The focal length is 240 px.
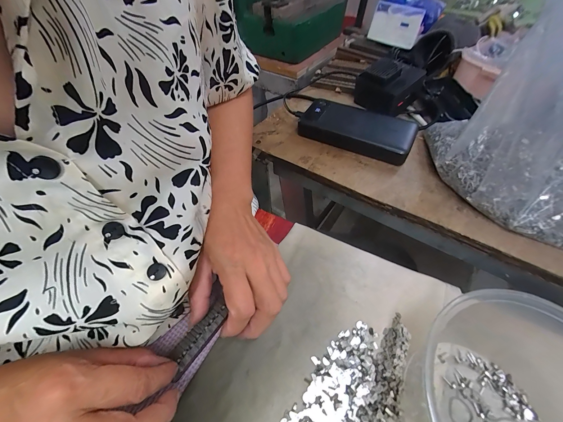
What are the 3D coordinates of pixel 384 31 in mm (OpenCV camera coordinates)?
(201, -349, 476)

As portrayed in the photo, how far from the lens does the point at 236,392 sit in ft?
0.65

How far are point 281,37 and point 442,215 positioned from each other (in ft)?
1.78

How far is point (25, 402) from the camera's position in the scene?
131mm

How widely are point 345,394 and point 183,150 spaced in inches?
8.97

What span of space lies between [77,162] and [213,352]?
0.593 feet

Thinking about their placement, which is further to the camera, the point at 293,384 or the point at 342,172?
the point at 342,172

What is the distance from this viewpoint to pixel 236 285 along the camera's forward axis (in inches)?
7.26

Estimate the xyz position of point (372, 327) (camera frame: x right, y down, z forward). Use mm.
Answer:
(85, 109, 227)

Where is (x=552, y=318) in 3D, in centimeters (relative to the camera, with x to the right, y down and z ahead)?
(18.8, 7.4, 16.9)

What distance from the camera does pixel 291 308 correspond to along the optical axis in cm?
24.0

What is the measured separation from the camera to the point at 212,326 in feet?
0.74

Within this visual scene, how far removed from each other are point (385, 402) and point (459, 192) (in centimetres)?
22.7

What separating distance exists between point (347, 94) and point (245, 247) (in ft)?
1.19

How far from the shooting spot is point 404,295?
252 millimetres

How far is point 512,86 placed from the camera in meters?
0.28

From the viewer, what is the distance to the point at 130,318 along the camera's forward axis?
162 millimetres

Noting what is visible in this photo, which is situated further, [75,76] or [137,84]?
[137,84]

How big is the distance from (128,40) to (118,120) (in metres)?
0.05

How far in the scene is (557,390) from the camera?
7.34 inches

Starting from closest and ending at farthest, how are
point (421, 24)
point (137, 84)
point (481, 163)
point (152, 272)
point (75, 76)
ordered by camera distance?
point (75, 76), point (137, 84), point (152, 272), point (481, 163), point (421, 24)

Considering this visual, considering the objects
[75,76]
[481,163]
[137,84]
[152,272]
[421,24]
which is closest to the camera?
[75,76]
